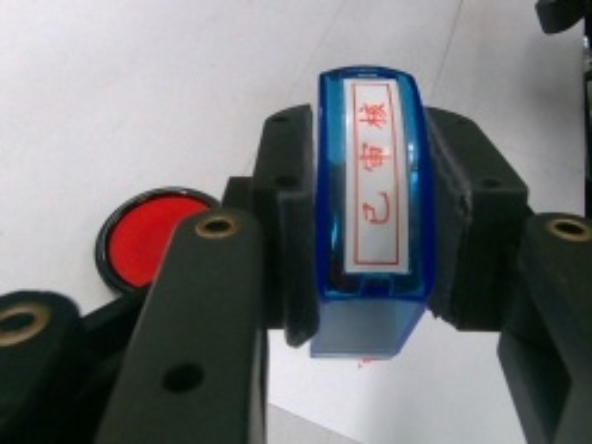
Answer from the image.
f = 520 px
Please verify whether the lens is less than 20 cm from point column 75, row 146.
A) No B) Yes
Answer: A) No
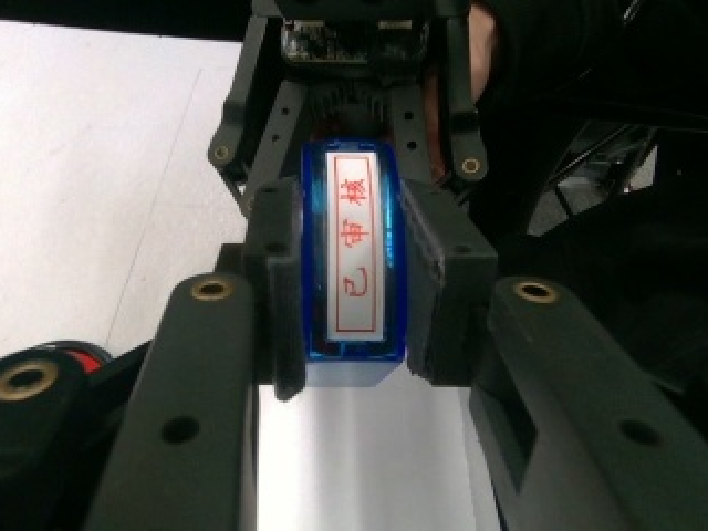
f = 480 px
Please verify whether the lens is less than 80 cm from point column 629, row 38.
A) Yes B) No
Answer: A) Yes
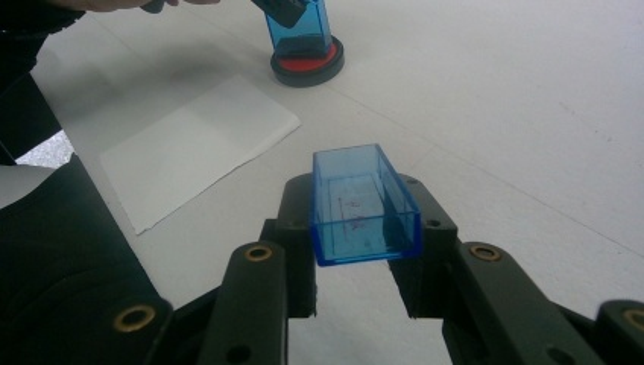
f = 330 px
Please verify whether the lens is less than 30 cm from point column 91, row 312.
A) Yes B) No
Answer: A) Yes
